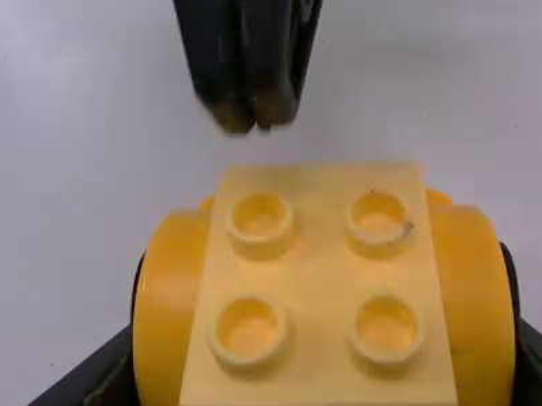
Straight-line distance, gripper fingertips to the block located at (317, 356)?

3.2 cm

